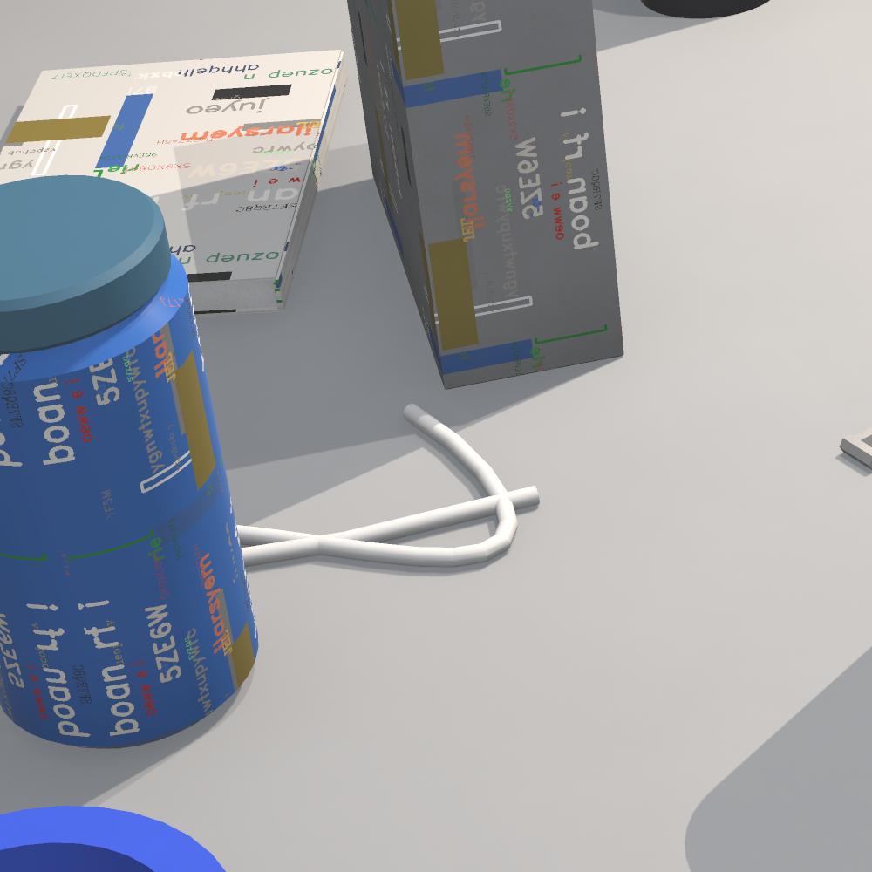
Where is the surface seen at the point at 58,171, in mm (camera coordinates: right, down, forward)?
(-143, -100, 952)

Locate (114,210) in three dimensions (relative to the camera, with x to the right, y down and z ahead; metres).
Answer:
(-0.081, -0.057, 0.636)

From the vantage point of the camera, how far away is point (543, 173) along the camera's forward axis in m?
0.779

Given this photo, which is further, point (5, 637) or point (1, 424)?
point (5, 637)

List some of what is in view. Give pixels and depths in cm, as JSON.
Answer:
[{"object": "book", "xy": [199, 157], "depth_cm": 94.8}]

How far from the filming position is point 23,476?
0.626 metres

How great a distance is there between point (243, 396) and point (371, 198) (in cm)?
13.7

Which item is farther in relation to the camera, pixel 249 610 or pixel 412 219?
pixel 412 219

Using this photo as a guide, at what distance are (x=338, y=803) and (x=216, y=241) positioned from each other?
29.3 centimetres

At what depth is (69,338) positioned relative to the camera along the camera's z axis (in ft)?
2.001

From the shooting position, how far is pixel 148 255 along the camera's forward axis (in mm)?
619

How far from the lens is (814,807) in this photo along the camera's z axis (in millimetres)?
630

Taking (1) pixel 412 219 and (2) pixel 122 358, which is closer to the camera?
(2) pixel 122 358

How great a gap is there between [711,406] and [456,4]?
150 mm

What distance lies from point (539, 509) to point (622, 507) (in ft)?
0.082

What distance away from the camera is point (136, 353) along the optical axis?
619mm

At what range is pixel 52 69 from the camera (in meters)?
1.067

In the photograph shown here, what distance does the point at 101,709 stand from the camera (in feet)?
2.186
